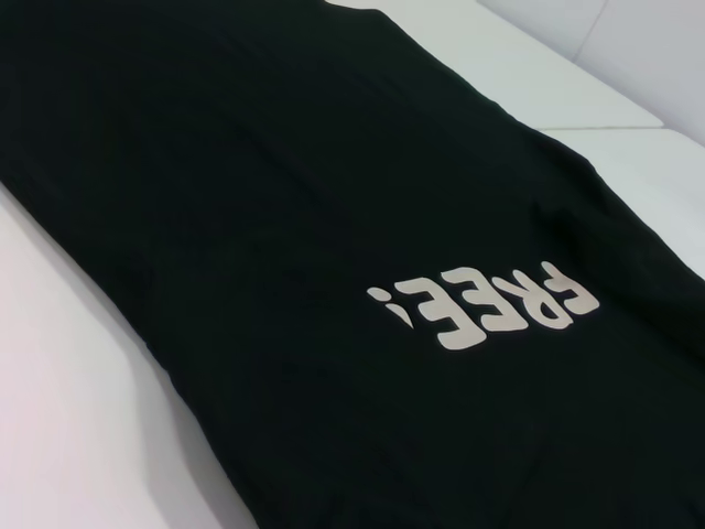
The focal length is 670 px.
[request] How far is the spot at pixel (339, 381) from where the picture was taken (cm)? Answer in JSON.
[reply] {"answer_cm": 29.4}
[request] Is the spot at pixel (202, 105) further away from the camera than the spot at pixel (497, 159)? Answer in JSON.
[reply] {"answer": false}
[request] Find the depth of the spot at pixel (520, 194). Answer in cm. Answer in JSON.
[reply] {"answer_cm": 53.8}
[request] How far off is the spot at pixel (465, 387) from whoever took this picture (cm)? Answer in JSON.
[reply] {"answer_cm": 32.5}
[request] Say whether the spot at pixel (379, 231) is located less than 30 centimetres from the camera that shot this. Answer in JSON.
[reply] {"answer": false}
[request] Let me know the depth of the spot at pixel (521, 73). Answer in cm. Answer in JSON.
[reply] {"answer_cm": 85.8}
